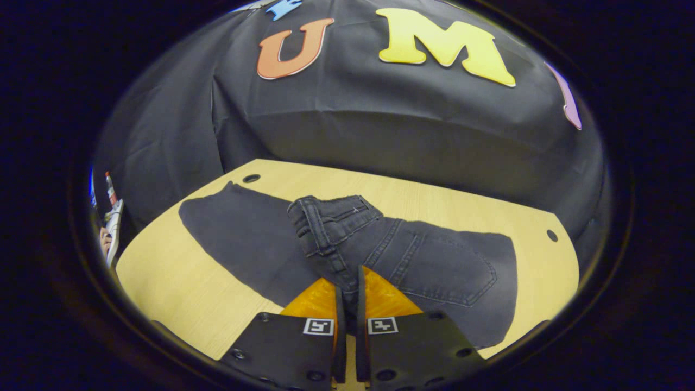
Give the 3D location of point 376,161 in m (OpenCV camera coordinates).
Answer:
(0.078, -0.123, 0.471)

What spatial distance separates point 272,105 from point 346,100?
0.265 metres

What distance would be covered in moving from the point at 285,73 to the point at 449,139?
1.745 ft

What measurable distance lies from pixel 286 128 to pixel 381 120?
0.304m

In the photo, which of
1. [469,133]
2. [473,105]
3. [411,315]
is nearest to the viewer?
[411,315]

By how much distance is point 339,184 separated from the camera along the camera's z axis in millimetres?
424

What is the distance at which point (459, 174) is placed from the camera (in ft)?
1.363

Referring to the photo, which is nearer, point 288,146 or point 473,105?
point 473,105

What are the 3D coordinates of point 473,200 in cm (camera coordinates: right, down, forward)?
(33.5, 0.1, 38.1)

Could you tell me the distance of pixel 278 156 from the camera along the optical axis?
22.59 inches

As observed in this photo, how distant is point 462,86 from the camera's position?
25.6 centimetres

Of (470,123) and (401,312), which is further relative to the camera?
(470,123)

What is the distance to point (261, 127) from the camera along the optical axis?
0.519 metres

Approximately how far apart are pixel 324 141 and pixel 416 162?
271 mm

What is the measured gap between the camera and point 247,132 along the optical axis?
1.812ft

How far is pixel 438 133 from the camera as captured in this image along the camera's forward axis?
36.0 centimetres

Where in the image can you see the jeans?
(380, 249)

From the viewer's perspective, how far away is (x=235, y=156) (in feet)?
2.027
